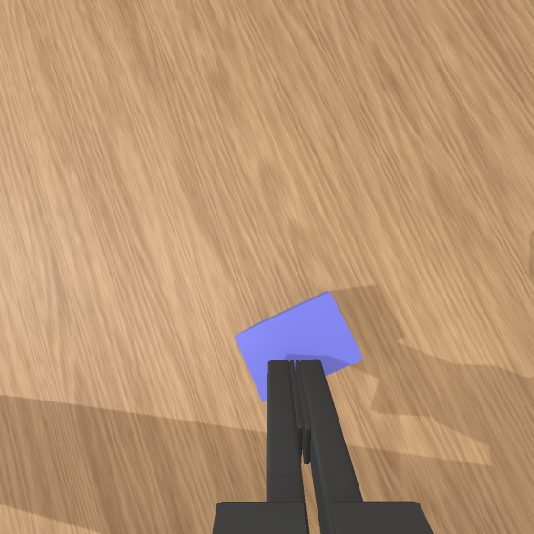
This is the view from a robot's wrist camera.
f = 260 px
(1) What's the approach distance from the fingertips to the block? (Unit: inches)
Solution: 0.4 inches.
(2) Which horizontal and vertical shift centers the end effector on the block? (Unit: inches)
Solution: Right: 0.1 inches, up: 0.5 inches.
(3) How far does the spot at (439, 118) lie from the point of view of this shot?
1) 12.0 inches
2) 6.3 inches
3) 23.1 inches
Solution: 2
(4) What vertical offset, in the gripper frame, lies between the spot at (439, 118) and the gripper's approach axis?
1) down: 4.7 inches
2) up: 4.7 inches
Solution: 2
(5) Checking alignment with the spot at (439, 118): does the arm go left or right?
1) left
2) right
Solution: 2
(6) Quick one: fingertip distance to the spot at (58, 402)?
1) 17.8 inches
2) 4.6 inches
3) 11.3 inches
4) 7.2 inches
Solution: 4
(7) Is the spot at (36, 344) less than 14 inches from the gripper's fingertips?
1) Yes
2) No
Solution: 1
